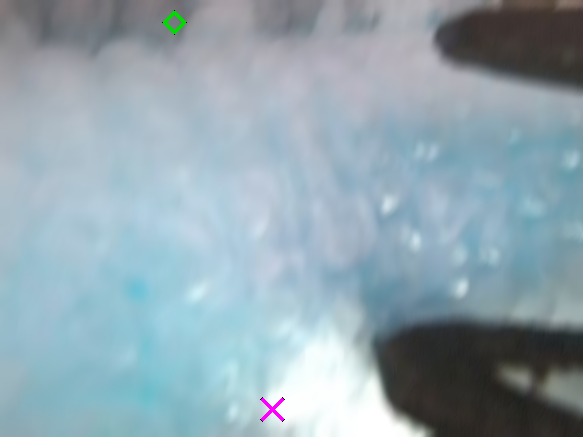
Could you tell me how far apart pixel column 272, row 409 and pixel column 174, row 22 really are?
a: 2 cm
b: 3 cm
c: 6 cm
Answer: c
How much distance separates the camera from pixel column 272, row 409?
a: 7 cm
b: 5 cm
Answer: a
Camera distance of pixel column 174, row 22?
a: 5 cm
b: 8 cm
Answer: b
